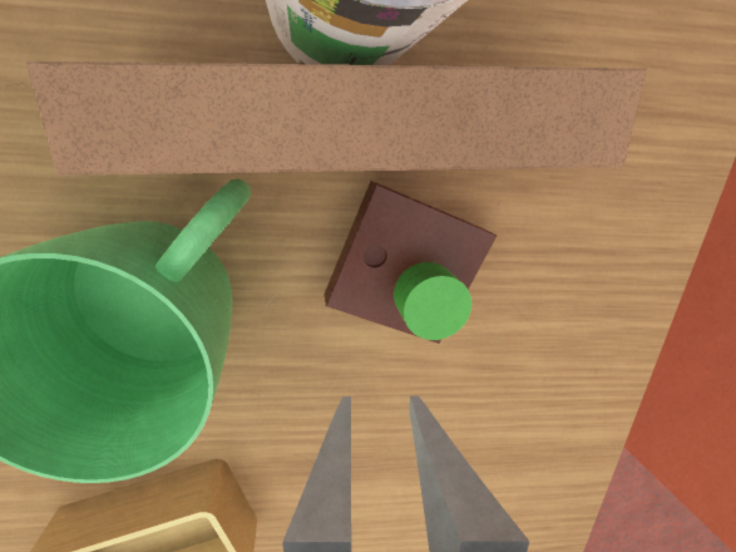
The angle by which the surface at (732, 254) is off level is 90 deg.
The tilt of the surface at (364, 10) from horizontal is 90 deg.
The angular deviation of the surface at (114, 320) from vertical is 90 deg.
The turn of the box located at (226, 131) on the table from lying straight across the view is 1 deg.
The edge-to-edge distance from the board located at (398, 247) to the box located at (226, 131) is 11 mm.
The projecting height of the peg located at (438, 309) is 23 mm.
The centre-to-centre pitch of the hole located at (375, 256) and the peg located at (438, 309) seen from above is 34 mm.
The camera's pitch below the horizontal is 69 deg.
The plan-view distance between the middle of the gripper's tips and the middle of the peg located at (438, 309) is 39 mm.
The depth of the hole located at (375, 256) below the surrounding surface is 4 mm.
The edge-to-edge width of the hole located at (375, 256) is 12 mm.
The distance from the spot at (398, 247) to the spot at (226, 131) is 108 mm.
